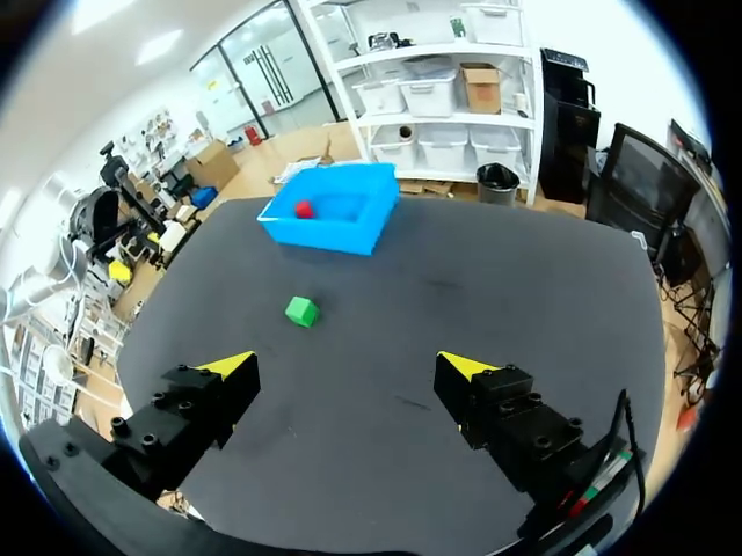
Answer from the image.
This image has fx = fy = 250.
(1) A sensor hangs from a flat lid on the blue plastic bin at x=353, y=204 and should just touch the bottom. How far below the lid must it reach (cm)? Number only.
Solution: 6.9
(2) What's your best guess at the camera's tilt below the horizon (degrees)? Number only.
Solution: 52
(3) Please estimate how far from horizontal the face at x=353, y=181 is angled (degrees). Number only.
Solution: 85
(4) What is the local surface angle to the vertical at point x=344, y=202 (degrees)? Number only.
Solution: 87
